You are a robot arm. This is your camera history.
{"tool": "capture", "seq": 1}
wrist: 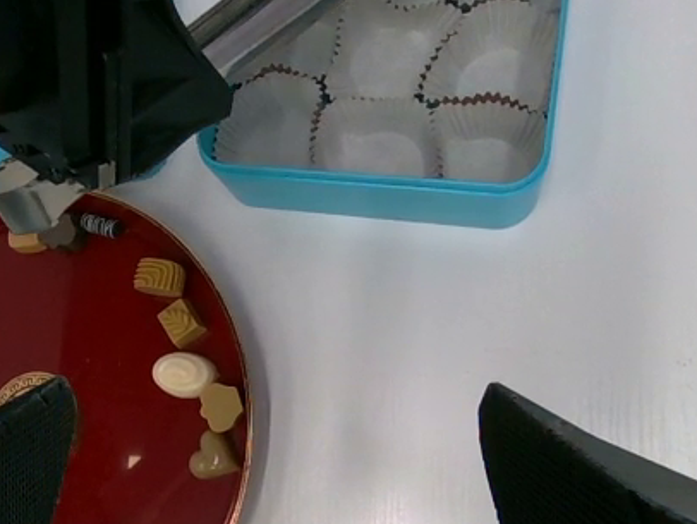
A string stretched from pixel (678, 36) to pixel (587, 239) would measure 12.7 cm.
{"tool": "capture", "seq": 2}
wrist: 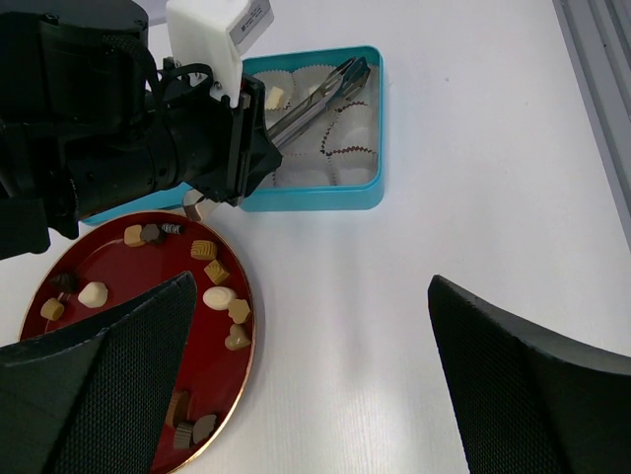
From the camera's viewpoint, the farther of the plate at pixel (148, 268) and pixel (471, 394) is the plate at pixel (148, 268).
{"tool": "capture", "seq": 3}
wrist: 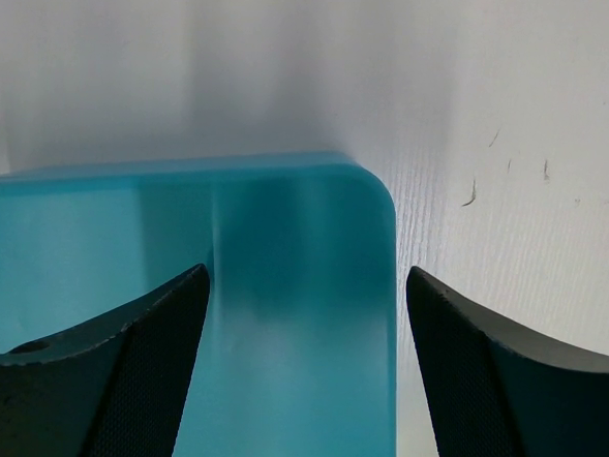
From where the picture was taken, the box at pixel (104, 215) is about 14.4 cm away.
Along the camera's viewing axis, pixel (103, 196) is 14.2 cm out.
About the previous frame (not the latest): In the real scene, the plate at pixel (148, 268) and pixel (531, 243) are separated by 44.2 cm, point to point.
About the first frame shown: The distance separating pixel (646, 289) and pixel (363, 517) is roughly 19.2 cm.
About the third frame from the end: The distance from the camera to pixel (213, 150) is 39.4 cm.
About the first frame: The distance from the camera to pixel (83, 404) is 39.7 cm.
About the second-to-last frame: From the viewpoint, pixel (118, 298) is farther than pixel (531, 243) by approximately 7.5 cm.
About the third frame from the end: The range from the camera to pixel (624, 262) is 37.2 cm.
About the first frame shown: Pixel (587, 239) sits 37.8 cm from the camera.
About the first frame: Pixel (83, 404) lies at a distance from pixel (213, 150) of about 17.4 cm.
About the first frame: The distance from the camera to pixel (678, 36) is 39.9 cm.
